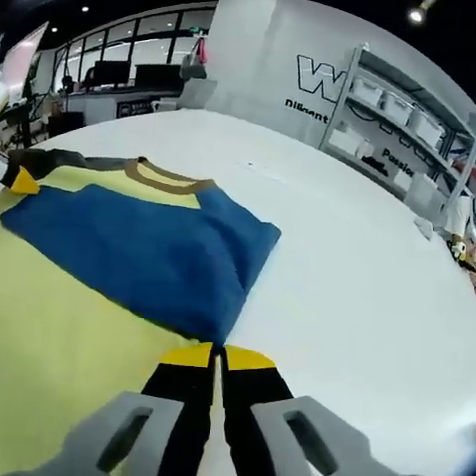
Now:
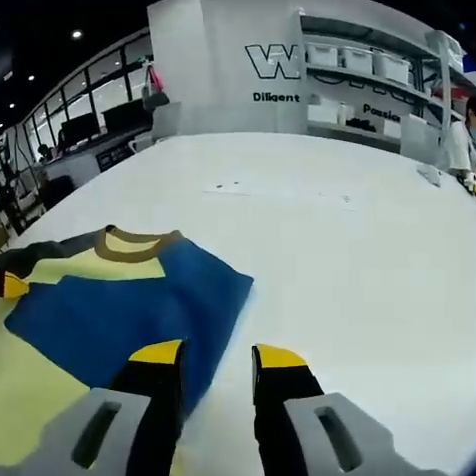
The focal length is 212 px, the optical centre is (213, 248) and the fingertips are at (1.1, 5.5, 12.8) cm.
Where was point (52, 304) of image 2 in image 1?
[65, 209]
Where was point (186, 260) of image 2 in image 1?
[222, 204]
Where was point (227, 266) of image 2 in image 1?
[258, 220]
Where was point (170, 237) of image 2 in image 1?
[205, 183]
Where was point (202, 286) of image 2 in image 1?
[238, 222]
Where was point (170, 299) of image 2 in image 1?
[205, 227]
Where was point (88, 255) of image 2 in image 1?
[117, 174]
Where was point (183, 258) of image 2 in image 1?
[219, 202]
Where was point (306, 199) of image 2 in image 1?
[322, 201]
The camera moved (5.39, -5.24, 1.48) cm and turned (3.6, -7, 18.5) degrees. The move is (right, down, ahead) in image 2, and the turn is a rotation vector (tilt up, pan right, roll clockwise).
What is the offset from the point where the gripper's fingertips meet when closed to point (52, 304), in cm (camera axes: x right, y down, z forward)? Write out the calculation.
Match in image 1: (65, 209)
Lens distortion: too large to triangulate
Estimated depth ≈ 19.5 cm
Right of the camera ≈ -19.6 cm
Down from the camera ≈ 6.8 cm
Offset = (right, down, depth) − fingertips = (-19.6, 6.8, 19.5) − (1.1, 5.5, 12.8) = (-20.7, 1.3, 6.7) cm
Would the fingertips close on that exact spot? no
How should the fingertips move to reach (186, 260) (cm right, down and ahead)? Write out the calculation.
Match in image 1: (222, 204)
Lens distortion: small
With the camera's turn undone = (222, 204) rotated by (-3.6, 7, -18.5) degrees = (235, 212)
Parallax in x = 235 − 186 = 49 px
Pixels from centre = 235 − 213 = 22 px
Depth = (focal length × move right − pixels from centre × move ahead) ÷ parallax = (212 × 5.39 − 22 × 1.48) ÷ 49 = (1142.68 − 32.56) ÷ 49 = 1110.12 ÷ 49 = 22.7 cm
Right of the camera = (x − centre x) × depth ÷ focal length = (186 − 213) × 22.7 ÷ 212 = -2.9 cm
Down from the camera = (y − centre y) × depth ÷ focal length = (260 − 248) × 22.7 ÷ 212 = 1.3 cm
Offset = (right, down, depth) − fingertips = (-2.9, 1.3, 22.7) − (1.1, 5.5, 12.8) = (-4.0, -4.2, 9.9) cm
Would the fingertips close on that exact spot? no
